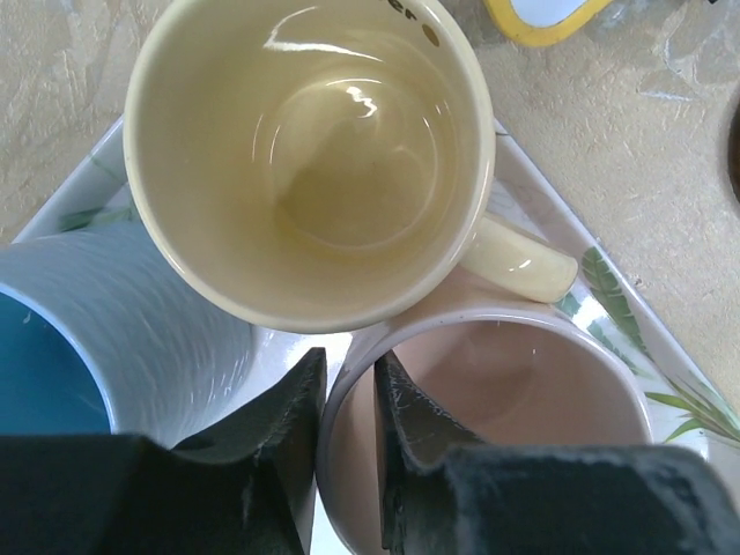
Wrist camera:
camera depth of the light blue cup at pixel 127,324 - 0.13 m.
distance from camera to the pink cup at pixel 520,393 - 0.18 m.
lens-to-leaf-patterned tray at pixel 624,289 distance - 0.18 m.
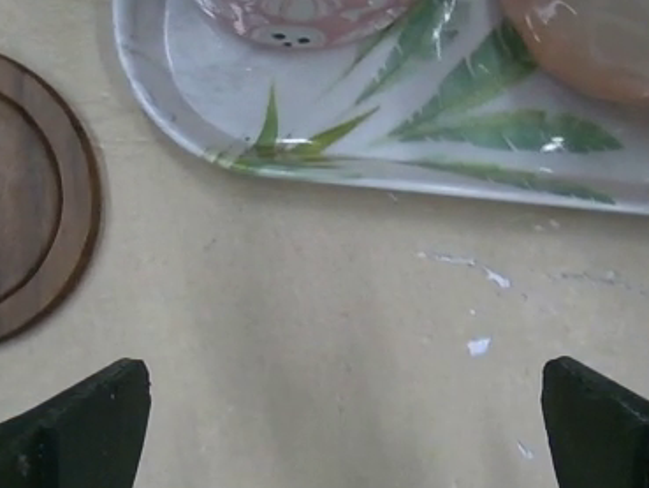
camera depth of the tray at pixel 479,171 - 0.22 m.
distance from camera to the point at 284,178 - 0.21 m.
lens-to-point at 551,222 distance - 0.22 m.
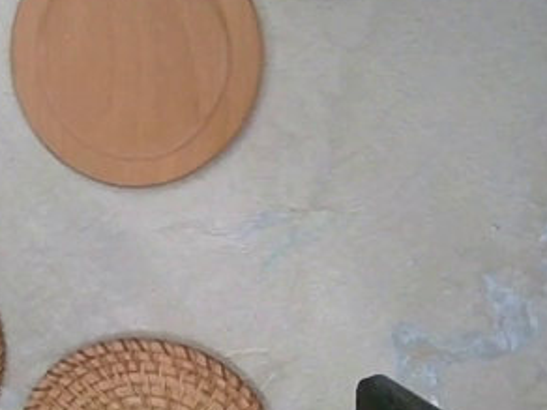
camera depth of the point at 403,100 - 0.28 m.
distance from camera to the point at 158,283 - 0.28 m.
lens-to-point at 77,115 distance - 0.27 m.
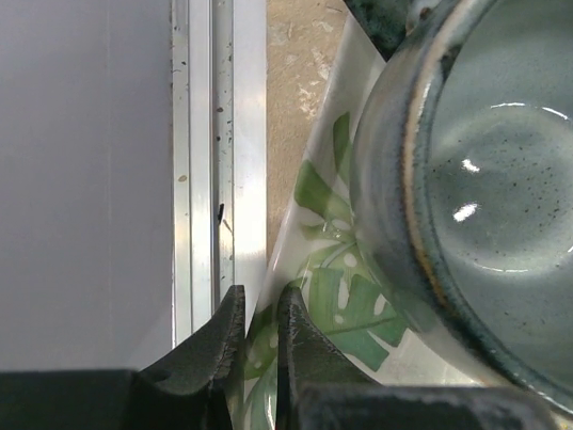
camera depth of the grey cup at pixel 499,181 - 0.15 m.
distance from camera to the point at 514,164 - 0.15 m.
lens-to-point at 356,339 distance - 0.16 m.
